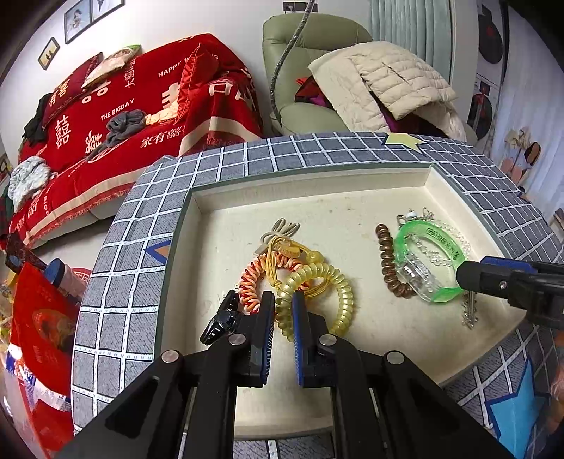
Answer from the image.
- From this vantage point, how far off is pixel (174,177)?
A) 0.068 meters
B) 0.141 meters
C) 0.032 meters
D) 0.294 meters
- D)
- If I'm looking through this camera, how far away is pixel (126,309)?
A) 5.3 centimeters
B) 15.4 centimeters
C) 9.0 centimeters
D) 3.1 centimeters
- B)
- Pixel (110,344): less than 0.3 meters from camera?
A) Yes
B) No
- A)
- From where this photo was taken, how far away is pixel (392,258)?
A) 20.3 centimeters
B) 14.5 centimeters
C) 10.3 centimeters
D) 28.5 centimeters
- B)
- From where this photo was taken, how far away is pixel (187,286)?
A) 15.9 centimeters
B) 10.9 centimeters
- A)
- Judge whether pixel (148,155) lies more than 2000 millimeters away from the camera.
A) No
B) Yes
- A)
